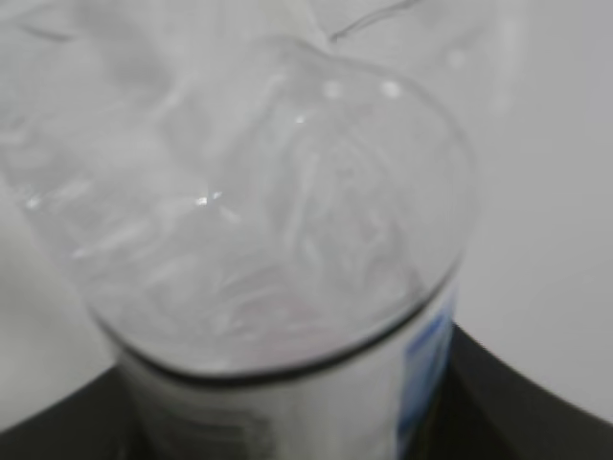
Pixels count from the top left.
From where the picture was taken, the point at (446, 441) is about 2.7 inches away.
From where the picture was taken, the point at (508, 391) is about 2.8 inches away.
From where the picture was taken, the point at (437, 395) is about 2.9 inches away.
